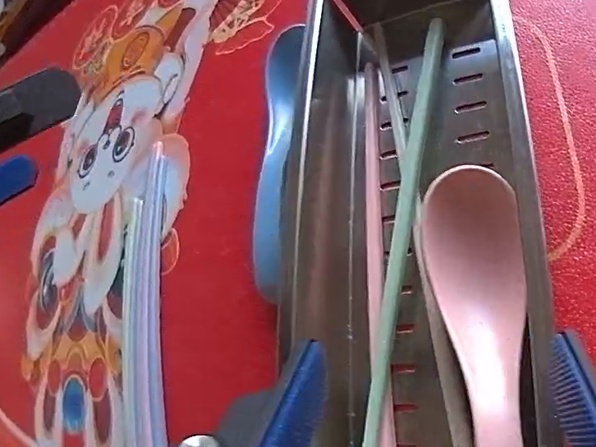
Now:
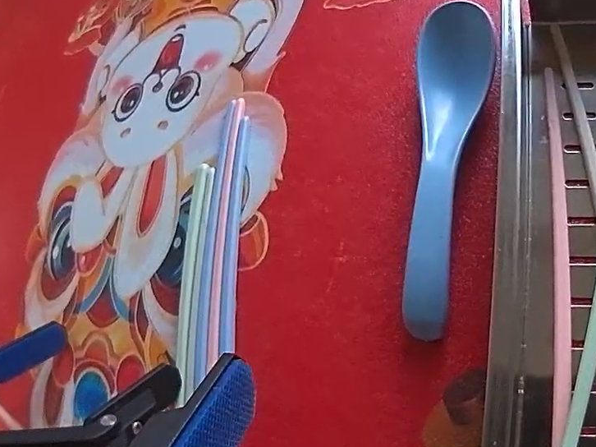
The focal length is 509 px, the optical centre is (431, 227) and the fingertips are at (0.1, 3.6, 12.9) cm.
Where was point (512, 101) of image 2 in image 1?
[306, 99]
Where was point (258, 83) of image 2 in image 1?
[171, 127]
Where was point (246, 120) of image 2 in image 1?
[163, 158]
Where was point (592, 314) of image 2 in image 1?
[389, 262]
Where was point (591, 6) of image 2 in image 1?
out of view
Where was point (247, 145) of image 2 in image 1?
[164, 177]
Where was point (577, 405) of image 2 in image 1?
[381, 345]
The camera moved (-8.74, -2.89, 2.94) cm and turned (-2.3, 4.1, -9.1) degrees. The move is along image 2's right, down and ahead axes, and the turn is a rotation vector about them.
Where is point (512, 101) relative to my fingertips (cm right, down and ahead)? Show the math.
Match in image 1: (306, 99)
Lens distortion: small
With the camera's turn undone = (306, 99) rotated by (2.3, -4.1, 9.1) degrees = (289, 53)
Shift in x = 289 − 512 = -223 px
Pixels from centre = 289 − 431 = -142 px
Depth = (focal length × move right − pixels from centre × move ahead) / shift = (509 × (-8.74) − (-142) × 2.94) / (-223) = (-4448.66 − (-417.48)) / (-223) = -4031.18 / (-223) = 18.1 cm
Right of the camera ≈ 3.0 cm
Down from the camera ≈ -4.6 cm
From the fingertips = (right, down, depth) − fingertips = (3.0, -4.6, 18.1) − (0.1, 3.6, 12.9) = (2.9, -8.2, 5.2) cm
Between the fingers? no
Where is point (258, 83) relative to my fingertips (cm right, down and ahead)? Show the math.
Match in image 1: (171, 127)
Lens distortion: too large to triangulate
Depth by eye ≈ 26.2 cm
Right of the camera ≈ -9.6 cm
Down from the camera ≈ -8.0 cm
From the fingertips = (right, down, depth) − fingertips = (-9.6, -8.0, 26.2) − (0.1, 3.6, 12.9) = (-9.7, -11.6, 13.3) cm
Between the fingers? no
